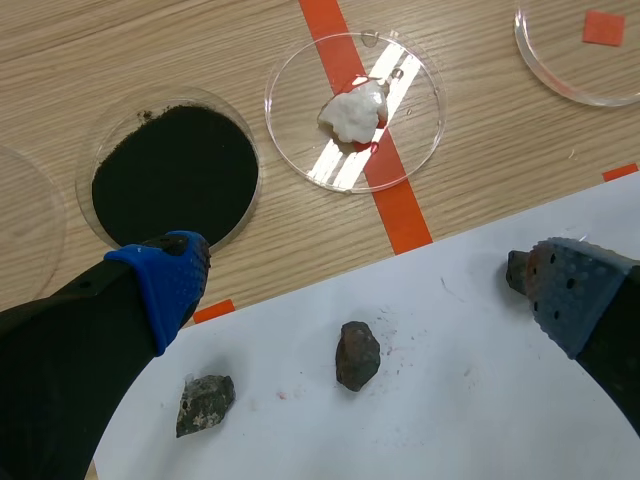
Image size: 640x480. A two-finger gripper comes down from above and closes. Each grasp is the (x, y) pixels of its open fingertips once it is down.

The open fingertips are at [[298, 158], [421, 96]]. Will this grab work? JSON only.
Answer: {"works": true}

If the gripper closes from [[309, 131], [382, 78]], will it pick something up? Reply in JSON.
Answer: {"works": true}

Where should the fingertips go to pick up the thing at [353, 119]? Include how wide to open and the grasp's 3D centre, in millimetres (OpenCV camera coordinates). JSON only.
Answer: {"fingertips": [[330, 85], [386, 156]], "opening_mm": 48, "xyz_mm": [17, -64, 199]}

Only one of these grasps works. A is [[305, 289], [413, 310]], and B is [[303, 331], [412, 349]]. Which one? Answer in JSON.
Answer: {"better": "B", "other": "misses"}

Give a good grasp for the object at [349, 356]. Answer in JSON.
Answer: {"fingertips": [[311, 350], [400, 359]]}

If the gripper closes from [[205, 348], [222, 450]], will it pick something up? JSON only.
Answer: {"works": true}

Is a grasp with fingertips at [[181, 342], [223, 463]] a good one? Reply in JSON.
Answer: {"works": true}

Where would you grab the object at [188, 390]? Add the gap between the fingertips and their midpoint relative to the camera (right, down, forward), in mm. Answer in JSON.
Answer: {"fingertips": [[178, 359], [237, 439]], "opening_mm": 43, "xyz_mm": [-52, 67, 173]}

